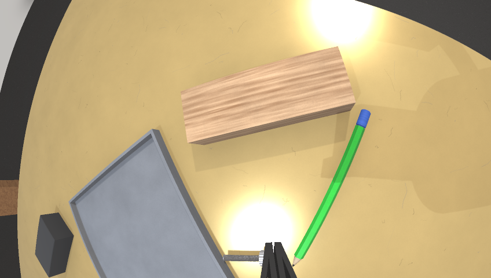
[INFO] sideways alignment to the block at column 53, row 244: left: 27.9 cm
[INFO] the pencil lateral side vs the fingertips: right
[INFO] the bolt lateral side vs the fingertips: left
[INFO] required vertical TCP shift to the block at column 268, row 97, wrist frame: up: 6.6 cm
[INFO] the spot at pixel column 224, row 156 left or right of hand: left
[INFO] the spot at pixel column 121, row 136 L/R of the gripper: left
[INFO] finger alignment to the spot at pixel column 414, row 98: right: 12.7 cm, then up: 7.1 cm
[INFO] TCP vertical move in camera frame for the bolt: down
